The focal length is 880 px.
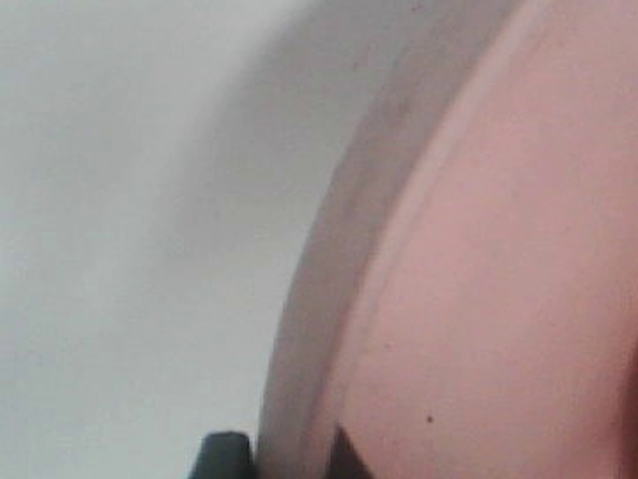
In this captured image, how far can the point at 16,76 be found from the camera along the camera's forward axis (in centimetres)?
18.4

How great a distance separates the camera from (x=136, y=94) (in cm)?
19.9

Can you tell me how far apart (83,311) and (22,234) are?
0.080 feet

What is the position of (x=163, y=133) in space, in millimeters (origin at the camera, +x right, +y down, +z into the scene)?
(-36, -25, 204)

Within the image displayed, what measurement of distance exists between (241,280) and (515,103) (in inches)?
4.56

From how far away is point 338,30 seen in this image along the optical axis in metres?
0.219

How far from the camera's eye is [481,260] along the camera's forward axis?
130 millimetres

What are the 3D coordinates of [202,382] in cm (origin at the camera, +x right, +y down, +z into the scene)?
(-3.0, 3.7, 22.8)

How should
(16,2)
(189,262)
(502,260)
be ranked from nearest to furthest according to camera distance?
(502,260), (16,2), (189,262)

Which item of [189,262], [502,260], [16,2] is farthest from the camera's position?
[189,262]

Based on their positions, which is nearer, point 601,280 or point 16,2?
point 601,280

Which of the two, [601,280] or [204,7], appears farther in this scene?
[204,7]

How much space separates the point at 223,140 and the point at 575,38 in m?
0.105

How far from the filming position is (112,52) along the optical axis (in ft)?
0.634

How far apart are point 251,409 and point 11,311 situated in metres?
0.072

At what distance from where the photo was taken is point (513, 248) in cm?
13.3

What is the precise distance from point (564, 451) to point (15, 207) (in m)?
0.123

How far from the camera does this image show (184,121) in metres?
0.206

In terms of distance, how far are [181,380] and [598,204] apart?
0.404 ft

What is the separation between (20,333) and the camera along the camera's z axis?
200mm

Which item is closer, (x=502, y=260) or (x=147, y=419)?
(x=502, y=260)

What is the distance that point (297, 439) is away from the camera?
0.094m

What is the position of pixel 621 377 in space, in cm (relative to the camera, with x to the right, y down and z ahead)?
(5.1, 2.3, 15.3)
